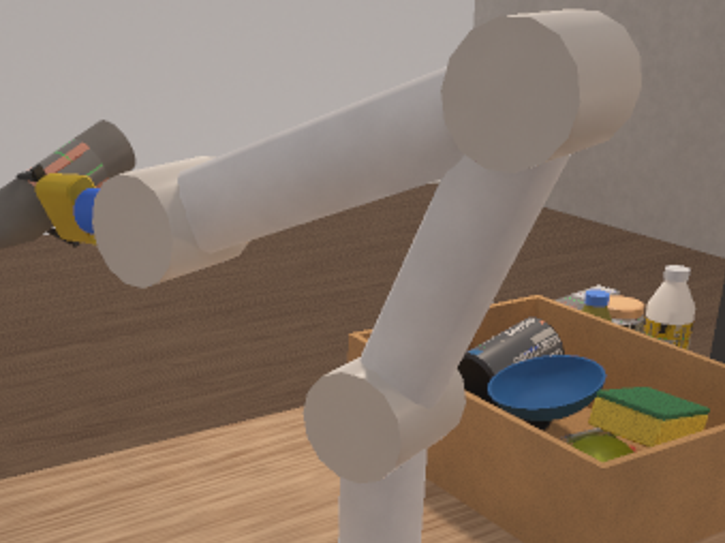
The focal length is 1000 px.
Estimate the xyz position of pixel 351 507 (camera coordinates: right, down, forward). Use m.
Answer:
(-0.008, 0.194, 0.806)

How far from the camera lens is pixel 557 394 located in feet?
3.575

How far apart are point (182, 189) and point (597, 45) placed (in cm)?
32.6

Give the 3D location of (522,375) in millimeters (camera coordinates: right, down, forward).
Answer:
(176, 116, 1113)

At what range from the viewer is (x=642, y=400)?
3.297 ft

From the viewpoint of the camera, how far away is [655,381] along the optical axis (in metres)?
1.198

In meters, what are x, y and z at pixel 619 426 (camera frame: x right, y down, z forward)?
(0.250, 0.152, 0.988)

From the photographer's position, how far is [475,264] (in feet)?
2.310

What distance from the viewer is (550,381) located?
1.108 metres

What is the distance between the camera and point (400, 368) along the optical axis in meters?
0.750

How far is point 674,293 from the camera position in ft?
4.338

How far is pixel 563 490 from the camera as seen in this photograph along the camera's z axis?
0.920 meters

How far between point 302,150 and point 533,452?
392 millimetres

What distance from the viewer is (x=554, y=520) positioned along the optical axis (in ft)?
3.064
